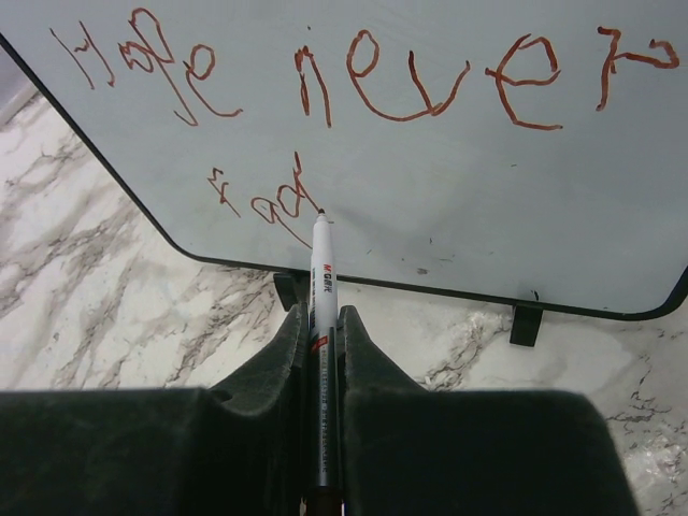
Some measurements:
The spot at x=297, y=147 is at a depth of 184 millimeters.
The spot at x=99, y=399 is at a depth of 34 millimeters.
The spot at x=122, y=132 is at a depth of 207 millimeters.
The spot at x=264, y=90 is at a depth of 163 millimeters.
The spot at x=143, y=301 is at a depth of 338 millimeters.
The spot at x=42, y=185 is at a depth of 424 millimeters.
